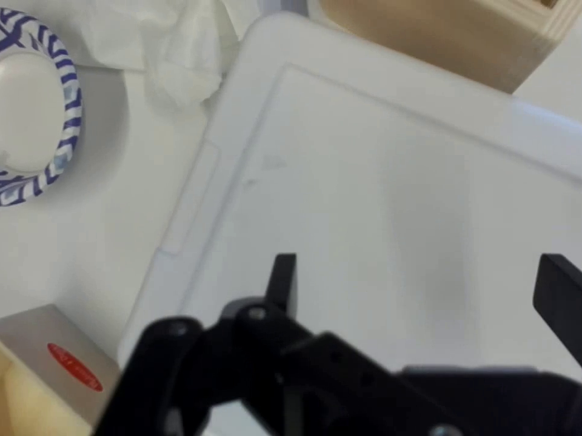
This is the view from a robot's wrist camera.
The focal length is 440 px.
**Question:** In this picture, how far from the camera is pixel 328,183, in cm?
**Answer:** roughly 21.3 cm

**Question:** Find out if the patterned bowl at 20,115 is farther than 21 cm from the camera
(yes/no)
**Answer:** yes

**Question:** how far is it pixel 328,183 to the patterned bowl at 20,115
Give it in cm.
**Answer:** roughly 31.0 cm

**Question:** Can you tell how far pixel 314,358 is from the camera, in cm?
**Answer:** roughly 9.0 cm

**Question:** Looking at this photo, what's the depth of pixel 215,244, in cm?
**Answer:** roughly 22.6 cm

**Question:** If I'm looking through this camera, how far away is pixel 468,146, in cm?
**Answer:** roughly 19.1 cm

